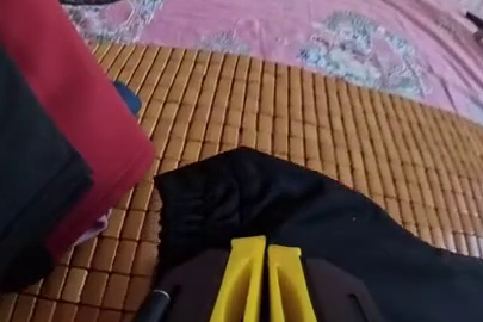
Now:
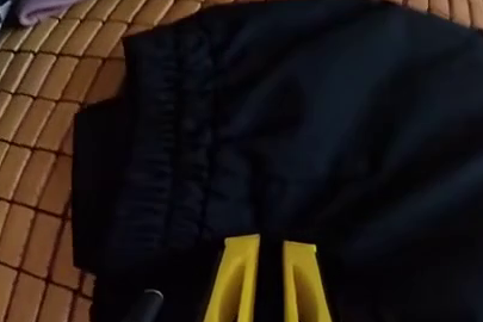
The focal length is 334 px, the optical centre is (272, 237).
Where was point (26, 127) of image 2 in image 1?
out of view
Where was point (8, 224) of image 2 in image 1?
out of view
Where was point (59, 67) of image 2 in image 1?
out of view
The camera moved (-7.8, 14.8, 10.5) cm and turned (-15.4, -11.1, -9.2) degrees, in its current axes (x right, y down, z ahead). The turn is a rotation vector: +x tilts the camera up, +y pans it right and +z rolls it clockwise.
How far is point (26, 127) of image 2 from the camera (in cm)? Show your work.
Match in image 1: out of view, so can't triangulate
Depth ≈ 19.6 cm
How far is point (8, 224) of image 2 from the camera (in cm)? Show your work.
Match in image 1: out of view, so can't triangulate
Depth ≈ 18.1 cm
